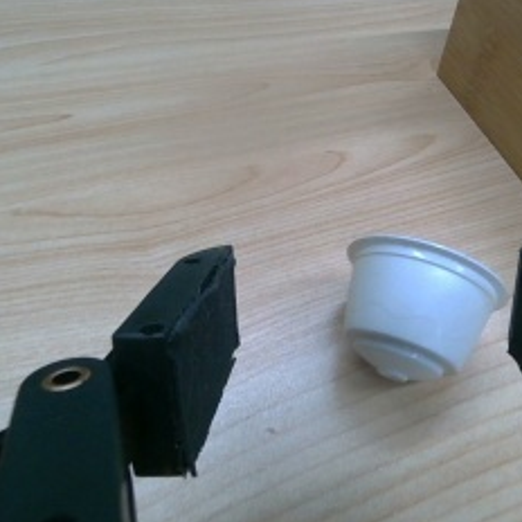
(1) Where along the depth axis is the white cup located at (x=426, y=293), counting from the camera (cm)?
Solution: Approx. 14 centimetres.
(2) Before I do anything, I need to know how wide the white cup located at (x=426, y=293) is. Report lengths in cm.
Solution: Approx. 4 centimetres.
